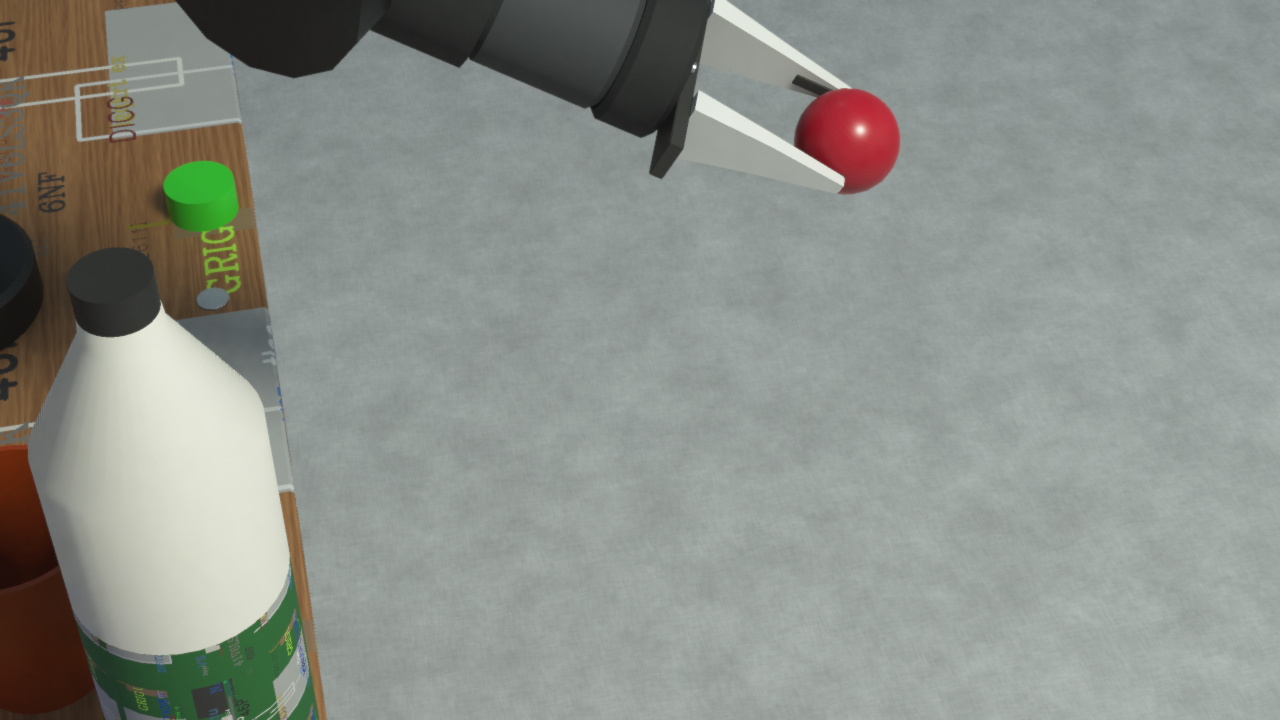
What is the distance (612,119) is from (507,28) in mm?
57

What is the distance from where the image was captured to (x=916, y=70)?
8.381ft

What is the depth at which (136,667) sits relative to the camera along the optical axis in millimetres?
790

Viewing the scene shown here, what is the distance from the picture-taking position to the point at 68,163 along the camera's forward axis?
1259mm

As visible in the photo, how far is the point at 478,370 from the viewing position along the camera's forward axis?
7.070 feet

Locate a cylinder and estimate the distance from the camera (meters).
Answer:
(201, 196), 1.201 meters

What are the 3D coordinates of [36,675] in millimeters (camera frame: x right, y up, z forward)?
(-276, -144, 927)

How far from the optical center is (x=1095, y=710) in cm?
183.1

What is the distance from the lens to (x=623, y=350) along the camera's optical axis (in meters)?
2.178

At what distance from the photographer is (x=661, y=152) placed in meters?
0.769

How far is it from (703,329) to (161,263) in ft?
3.517

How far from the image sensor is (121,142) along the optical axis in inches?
50.16

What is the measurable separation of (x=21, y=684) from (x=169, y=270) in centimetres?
32.4

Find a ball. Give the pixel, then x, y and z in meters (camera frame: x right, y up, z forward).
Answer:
[850, 137], at (0.083, 0.087, 0.797)

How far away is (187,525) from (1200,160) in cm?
190.1

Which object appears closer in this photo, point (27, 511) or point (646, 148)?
point (27, 511)

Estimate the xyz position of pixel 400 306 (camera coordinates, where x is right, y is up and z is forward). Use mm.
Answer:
(-264, 59, 2229)

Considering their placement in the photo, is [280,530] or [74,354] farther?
[280,530]

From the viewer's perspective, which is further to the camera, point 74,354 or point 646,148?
point 646,148
